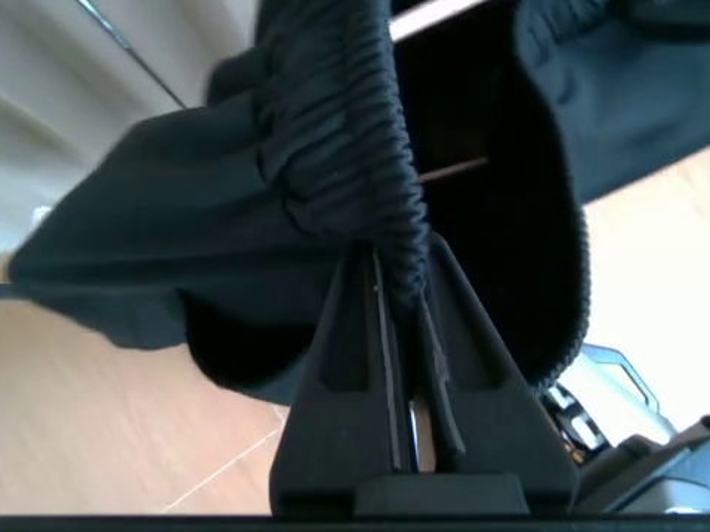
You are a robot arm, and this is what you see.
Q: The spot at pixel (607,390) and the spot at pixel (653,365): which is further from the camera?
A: The spot at pixel (653,365) is farther.
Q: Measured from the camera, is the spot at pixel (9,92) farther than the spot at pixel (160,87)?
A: No
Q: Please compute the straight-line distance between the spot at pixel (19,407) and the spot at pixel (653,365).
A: It's about 1.683 m.
